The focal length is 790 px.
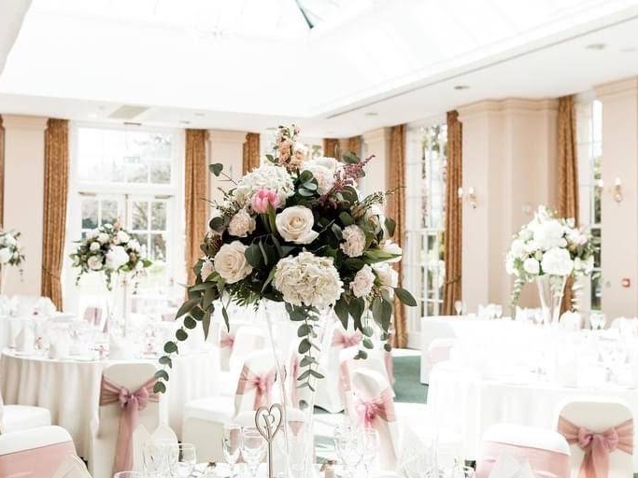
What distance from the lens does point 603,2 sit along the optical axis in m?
7.15

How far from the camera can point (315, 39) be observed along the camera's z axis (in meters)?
11.5

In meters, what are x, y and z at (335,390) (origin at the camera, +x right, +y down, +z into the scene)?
(0.18, 1.58, 8.26)

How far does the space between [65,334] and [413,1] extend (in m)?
5.40

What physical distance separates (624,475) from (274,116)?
31.4ft

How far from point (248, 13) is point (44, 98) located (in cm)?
313

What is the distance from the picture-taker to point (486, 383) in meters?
5.35

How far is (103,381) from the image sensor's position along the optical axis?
201 inches

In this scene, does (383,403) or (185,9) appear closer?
(383,403)

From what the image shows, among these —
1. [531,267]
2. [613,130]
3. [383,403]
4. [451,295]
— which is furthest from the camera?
[451,295]

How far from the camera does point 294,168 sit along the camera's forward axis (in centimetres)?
255

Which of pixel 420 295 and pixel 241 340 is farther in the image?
pixel 420 295

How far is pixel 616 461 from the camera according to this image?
3926mm

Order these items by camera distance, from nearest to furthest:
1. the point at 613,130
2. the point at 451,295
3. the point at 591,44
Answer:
the point at 591,44 < the point at 613,130 < the point at 451,295

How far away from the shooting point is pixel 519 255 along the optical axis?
6.85 m

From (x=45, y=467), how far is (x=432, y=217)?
34.0 feet

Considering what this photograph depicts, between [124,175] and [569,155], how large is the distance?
7503mm

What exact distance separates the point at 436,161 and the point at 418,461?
34.4 feet

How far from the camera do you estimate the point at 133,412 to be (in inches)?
199

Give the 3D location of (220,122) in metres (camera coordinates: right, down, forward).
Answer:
(-1.65, -1.96, 13.30)

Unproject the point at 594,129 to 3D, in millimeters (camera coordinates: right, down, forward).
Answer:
(3647, -1453, 10545)

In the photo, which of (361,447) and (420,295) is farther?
(420,295)

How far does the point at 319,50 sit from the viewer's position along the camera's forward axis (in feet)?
38.8
